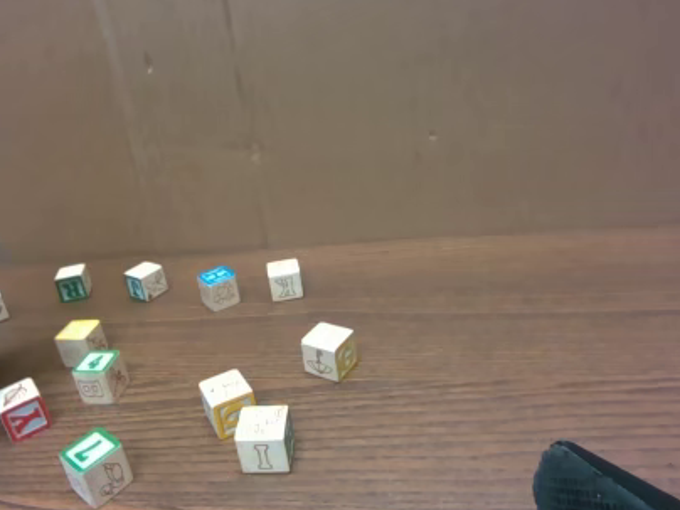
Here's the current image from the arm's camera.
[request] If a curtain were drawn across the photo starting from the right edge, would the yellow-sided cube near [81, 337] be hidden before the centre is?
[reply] No.
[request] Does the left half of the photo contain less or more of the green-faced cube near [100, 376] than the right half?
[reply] More.
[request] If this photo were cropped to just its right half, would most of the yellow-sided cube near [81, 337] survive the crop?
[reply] No.
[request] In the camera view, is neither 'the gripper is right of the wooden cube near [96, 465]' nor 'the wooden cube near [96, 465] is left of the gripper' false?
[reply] Yes.
